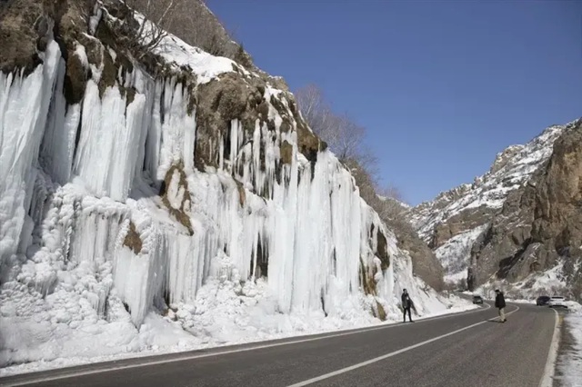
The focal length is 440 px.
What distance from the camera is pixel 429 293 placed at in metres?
38.8

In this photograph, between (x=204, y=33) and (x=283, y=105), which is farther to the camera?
(x=204, y=33)

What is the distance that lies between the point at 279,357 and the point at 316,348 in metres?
1.82

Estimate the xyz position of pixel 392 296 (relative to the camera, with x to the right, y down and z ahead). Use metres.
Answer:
(6.02, 6.13, 26.06)

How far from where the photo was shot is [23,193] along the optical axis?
8945mm

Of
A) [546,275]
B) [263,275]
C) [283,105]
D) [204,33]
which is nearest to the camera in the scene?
[263,275]

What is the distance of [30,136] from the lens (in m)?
9.21

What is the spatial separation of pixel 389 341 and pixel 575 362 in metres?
4.25

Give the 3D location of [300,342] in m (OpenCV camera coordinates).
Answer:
(0.25, 3.83, 11.31)

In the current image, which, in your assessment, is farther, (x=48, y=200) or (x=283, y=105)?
(x=283, y=105)

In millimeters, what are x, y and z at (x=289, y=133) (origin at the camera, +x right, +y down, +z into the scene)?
(-60, -2636, 19422)

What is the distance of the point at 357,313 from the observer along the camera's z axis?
19.9 metres

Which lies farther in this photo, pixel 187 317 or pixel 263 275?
pixel 263 275

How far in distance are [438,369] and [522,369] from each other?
1.69 meters

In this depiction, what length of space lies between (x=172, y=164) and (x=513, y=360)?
37.1 ft

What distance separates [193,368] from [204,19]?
26836 millimetres

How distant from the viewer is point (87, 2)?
1277 cm

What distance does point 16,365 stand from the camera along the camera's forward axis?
7.40m

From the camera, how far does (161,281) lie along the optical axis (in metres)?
11.9

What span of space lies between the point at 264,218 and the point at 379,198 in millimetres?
28915

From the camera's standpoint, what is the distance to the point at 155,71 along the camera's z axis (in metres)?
15.3

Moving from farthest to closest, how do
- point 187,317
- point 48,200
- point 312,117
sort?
point 312,117 > point 187,317 > point 48,200

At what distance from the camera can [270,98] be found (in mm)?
19469
